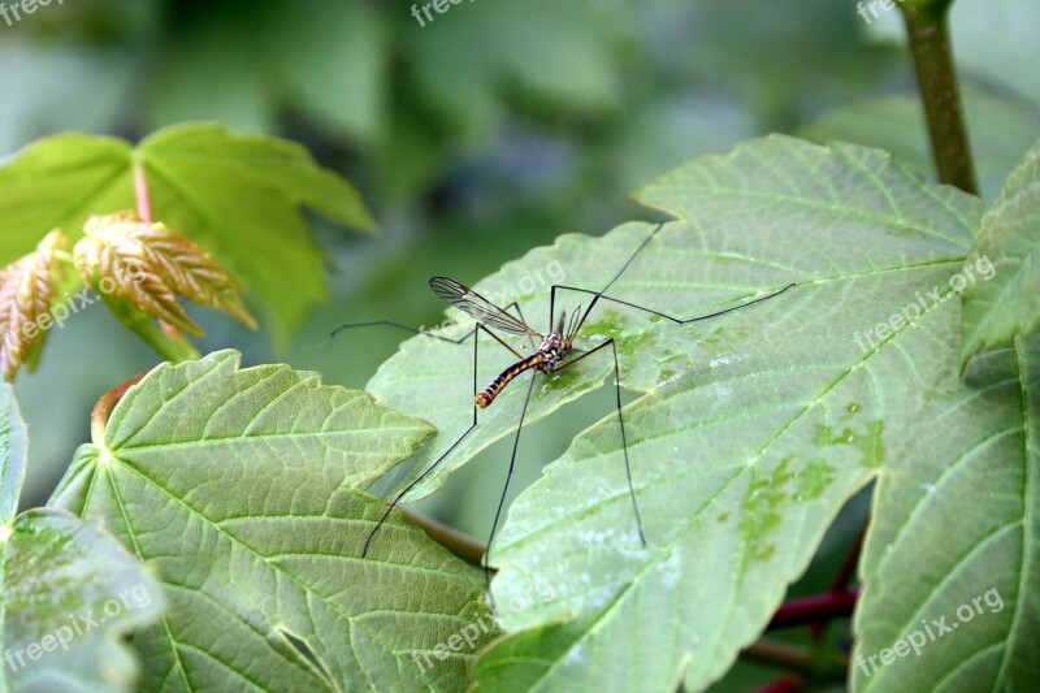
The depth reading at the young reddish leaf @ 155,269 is 14.3 centimetres.
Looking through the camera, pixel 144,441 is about 13.1 centimetres away.
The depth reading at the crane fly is 14.9 centimetres.
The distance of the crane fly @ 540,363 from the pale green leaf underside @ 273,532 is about 3.8 centimetres.
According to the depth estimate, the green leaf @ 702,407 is 12.7 centimetres from the camera.
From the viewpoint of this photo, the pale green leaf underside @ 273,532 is 12.7 centimetres away.
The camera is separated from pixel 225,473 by 12.9 centimetres.
